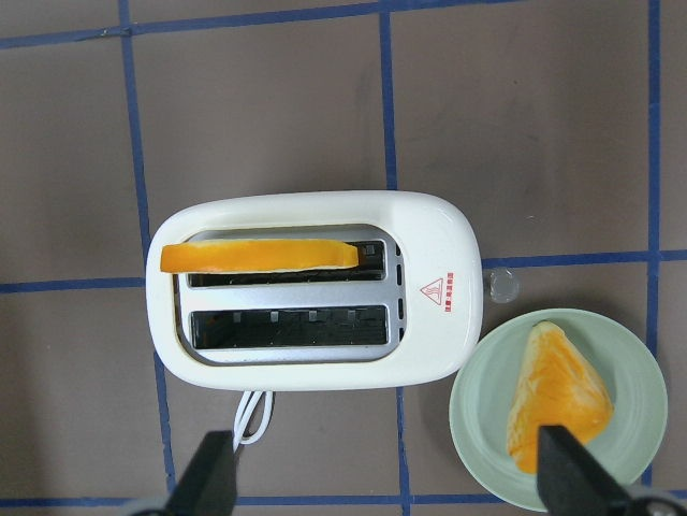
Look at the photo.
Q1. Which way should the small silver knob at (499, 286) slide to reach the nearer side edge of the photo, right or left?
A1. right

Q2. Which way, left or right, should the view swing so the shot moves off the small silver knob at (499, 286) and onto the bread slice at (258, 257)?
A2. left

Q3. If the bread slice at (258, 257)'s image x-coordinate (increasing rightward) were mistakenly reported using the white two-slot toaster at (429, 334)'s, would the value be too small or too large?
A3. too large

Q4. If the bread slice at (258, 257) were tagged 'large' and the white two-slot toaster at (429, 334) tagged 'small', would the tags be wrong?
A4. yes

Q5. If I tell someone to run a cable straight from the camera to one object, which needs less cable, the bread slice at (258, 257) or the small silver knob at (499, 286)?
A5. the bread slice

